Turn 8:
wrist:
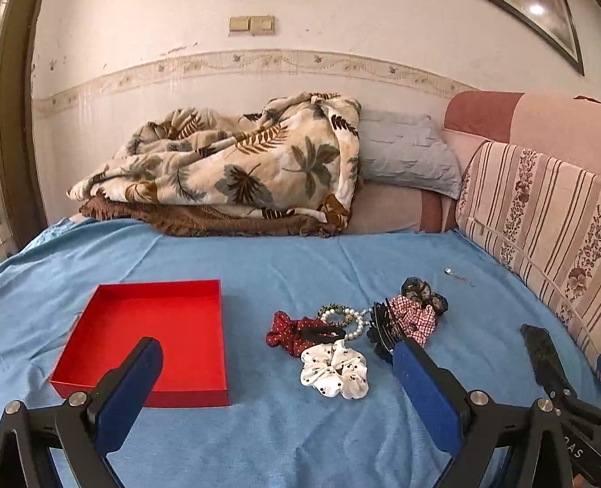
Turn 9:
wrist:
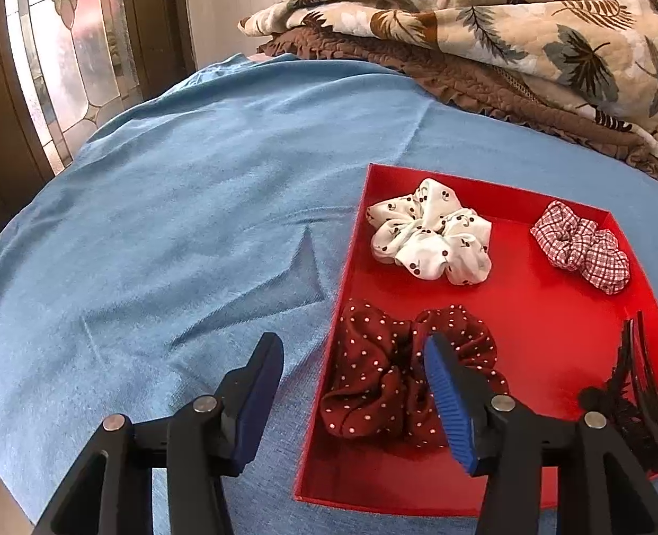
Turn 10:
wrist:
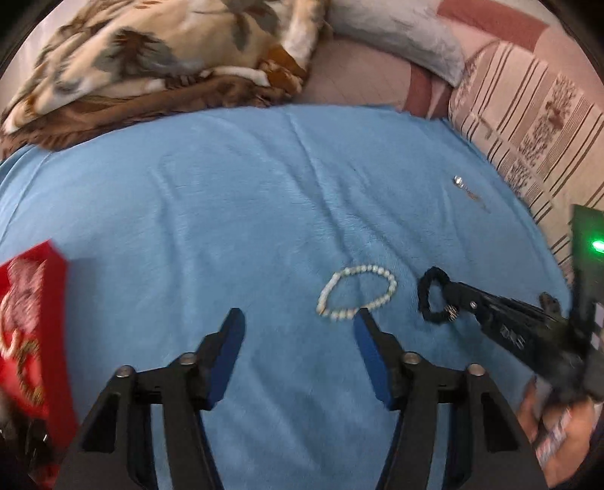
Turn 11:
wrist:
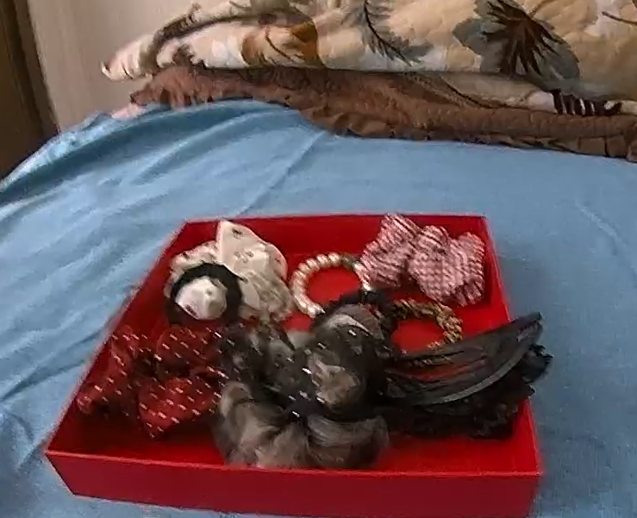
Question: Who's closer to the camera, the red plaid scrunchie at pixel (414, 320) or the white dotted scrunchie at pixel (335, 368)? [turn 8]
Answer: the white dotted scrunchie

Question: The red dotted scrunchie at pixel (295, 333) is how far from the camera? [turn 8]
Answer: 364mm

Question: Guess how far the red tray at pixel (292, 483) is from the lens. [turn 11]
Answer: 208mm

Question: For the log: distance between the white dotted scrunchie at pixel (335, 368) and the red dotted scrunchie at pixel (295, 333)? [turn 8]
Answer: 80mm

